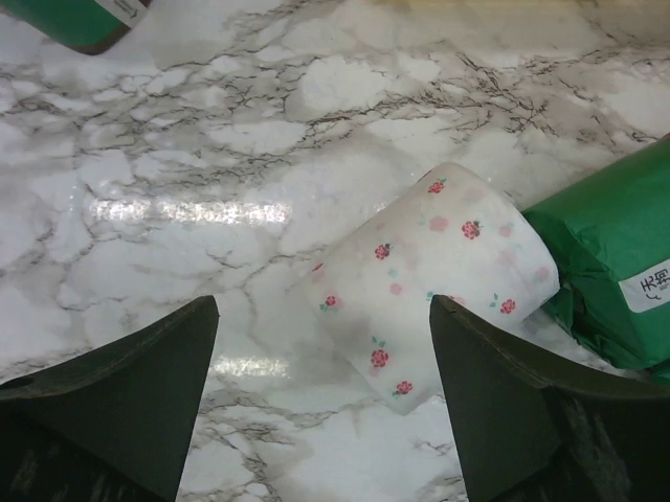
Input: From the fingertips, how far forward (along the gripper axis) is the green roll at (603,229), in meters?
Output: 0.061 m.
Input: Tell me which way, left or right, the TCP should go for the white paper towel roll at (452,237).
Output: Right.
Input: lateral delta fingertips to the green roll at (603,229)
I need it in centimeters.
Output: 14.2 cm right.
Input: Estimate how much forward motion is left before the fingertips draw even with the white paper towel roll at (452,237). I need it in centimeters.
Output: 5.9 cm.
